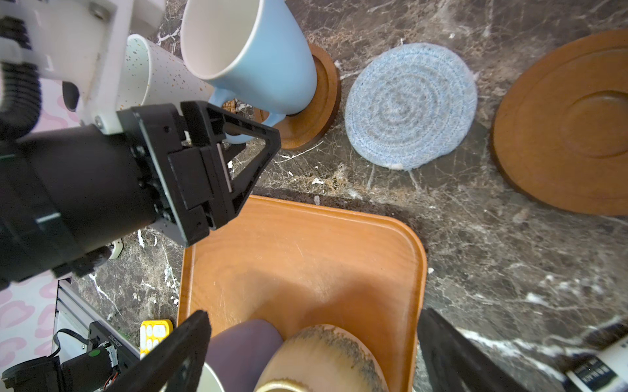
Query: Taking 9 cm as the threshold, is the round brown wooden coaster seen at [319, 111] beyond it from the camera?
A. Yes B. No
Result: A
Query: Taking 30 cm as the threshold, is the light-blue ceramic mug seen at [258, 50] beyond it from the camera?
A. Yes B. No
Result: B
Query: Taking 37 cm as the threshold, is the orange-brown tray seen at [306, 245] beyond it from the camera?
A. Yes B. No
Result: B
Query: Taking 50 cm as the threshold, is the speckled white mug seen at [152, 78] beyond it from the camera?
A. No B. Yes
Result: A
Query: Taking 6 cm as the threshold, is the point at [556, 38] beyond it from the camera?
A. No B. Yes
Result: B
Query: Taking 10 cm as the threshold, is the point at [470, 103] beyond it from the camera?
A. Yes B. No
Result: A
